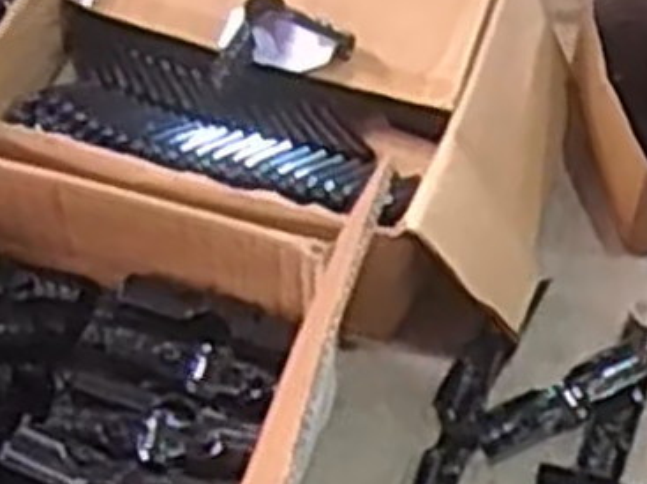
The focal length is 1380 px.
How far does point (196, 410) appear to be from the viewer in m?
0.831

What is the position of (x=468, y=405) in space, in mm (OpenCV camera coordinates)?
(98, 111, 938)

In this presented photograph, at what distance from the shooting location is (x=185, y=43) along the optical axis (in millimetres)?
1015

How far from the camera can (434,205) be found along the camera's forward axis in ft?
2.919

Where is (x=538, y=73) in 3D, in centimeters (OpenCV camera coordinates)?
(16.1, -12.7, 102.0)

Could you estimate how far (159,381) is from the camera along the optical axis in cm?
85.3

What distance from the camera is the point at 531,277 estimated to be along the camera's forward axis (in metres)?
0.980

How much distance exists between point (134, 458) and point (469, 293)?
0.256m

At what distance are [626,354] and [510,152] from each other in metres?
0.165

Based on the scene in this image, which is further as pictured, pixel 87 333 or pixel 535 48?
pixel 535 48

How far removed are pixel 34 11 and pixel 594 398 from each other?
0.486 metres

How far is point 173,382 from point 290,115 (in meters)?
0.242

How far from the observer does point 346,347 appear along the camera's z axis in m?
0.974

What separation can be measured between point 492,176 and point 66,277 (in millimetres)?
303

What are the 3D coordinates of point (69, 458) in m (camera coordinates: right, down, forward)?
(-0.138, 0.118, 0.773)

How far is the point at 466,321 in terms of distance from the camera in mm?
969

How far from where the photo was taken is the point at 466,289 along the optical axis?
92.0cm

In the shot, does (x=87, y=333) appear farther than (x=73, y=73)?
No

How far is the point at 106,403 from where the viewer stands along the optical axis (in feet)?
2.742

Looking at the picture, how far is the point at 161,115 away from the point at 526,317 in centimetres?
30.1
